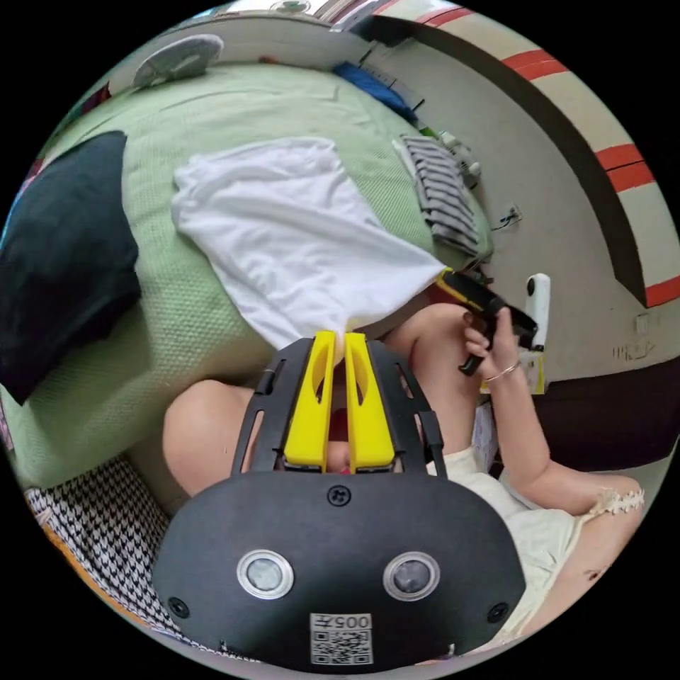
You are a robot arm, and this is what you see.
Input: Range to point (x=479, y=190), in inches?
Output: 29.2 inches
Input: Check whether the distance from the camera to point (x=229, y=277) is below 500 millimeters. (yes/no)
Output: yes
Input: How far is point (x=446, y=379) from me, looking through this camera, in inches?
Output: 13.4 inches
